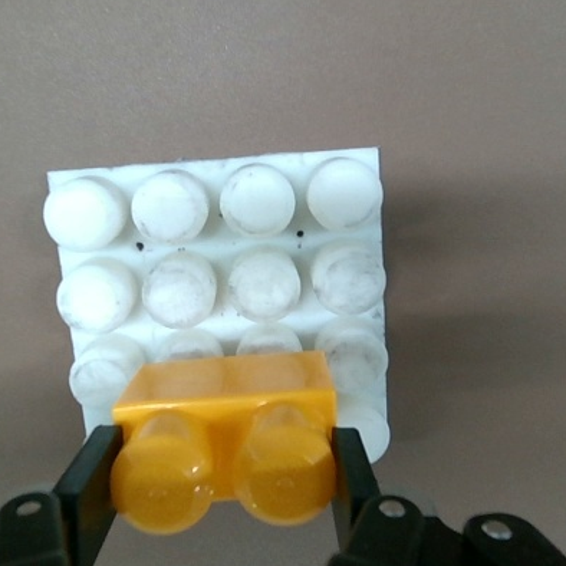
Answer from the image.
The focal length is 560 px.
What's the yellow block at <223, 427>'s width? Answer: 54 millimeters
